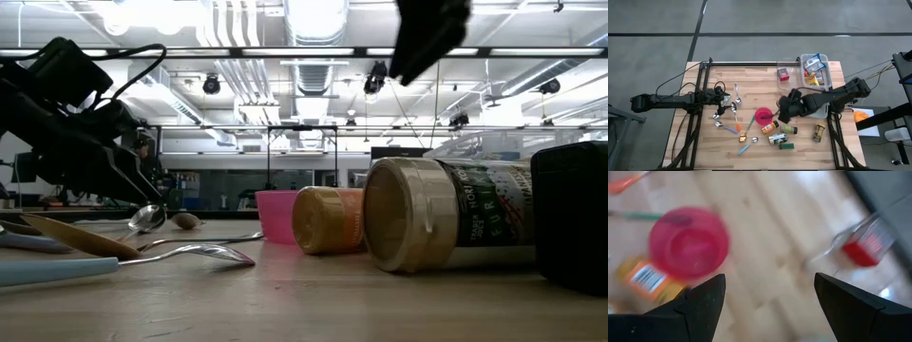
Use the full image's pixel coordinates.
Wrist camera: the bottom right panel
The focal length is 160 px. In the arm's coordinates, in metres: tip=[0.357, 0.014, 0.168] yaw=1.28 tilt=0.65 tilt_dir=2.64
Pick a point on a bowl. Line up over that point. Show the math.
Bowl: pixel (689, 242)
Where the gripper would land: (750, 292)
Gap right in the image: about -0.112 m
Gap up in the image: about 0.086 m
Image right, in the arm's axes = (cos(yaw), sin(yaw)) = (cos(1.28), sin(1.28)) = (0.287, 0.958)
Image up, in the arm's axes = (-sin(yaw), cos(yaw)) = (-0.958, 0.287)
Move = gap right * image right + gap up * image up = -0.112 * (0.287, 0.958) + 0.086 * (-0.958, 0.287) = (-0.115, -0.083) m
Goal = tip + move = (0.357, 0.014) + (-0.115, -0.083) = (0.242, -0.069) m
Distance to move = sqrt((-0.115)^2 + (-0.083)^2) = 0.142 m
Lined up before moving (within 0.02 m)? 0.142 >= 0.02, so no
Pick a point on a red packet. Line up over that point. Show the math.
Red packet: pixel (867, 249)
Where the gripper would land: (750, 292)
Gap right in the image: about 0.224 m
Gap up in the image: about 0.081 m
Image right, in the arm's axes = (cos(yaw), sin(yaw)) = (cos(1.28), sin(1.28)) = (0.287, 0.958)
Image up, in the arm's axes = (-sin(yaw), cos(yaw)) = (-0.958, 0.287)
Move = gap right * image right + gap up * image up = 0.224 * (0.287, 0.958) + 0.081 * (-0.958, 0.287) = (-0.013, 0.238) m
Goal = tip + move = (0.357, 0.014) + (-0.013, 0.238) = (0.344, 0.252) m
Distance to move = sqrt((-0.013)^2 + 0.238^2) = 0.238 m
Lined up before moving (within 0.02 m)? 0.238 >= 0.02, so no
